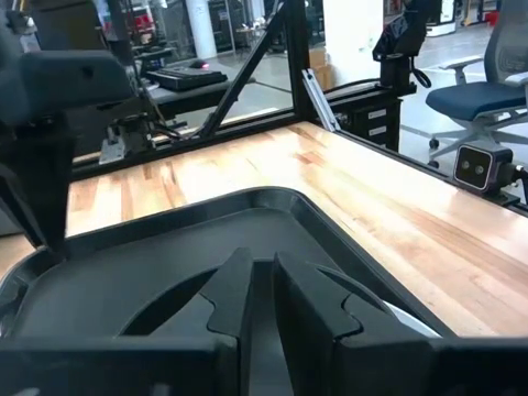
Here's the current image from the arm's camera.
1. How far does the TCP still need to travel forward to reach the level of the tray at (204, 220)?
332 millimeters
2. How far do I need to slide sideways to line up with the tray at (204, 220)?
left: 45 millimeters
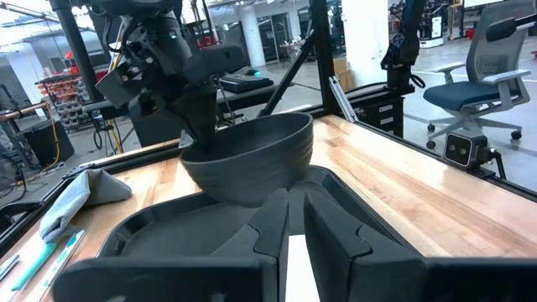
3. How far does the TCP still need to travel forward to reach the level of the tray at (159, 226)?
270 millimeters
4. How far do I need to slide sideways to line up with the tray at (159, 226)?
left: 189 millimeters
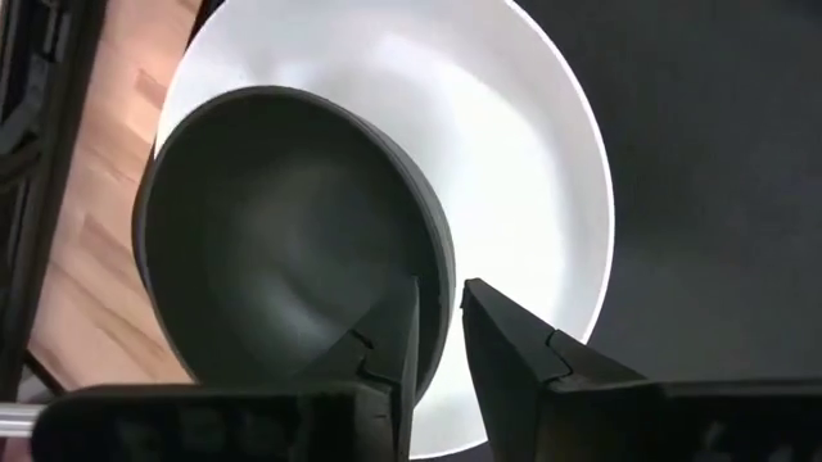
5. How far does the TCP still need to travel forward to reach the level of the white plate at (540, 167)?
100 millimeters
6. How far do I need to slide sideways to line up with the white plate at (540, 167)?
right: 51 millimeters
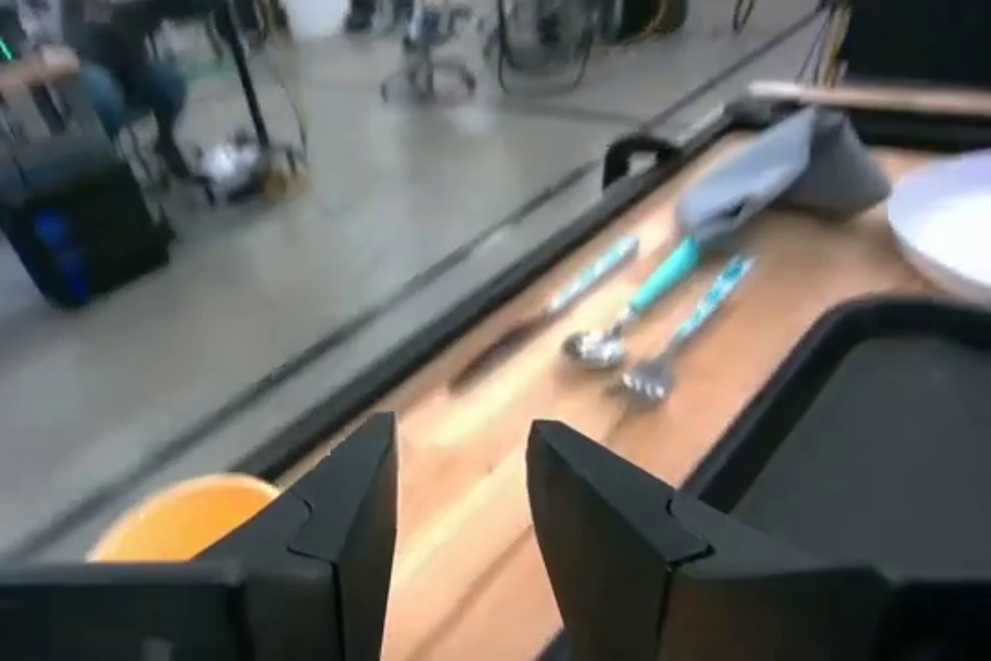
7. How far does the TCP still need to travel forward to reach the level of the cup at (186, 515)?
170 millimeters
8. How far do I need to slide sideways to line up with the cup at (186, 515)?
left: 131 millimeters
